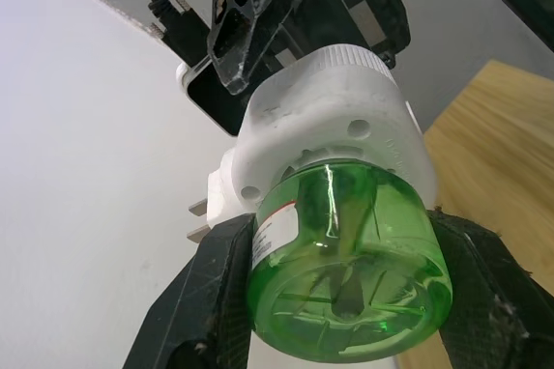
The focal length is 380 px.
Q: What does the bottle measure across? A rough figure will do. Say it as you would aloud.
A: Thirty-seven millimetres
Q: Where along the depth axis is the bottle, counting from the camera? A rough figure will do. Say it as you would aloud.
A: Sixty-nine millimetres
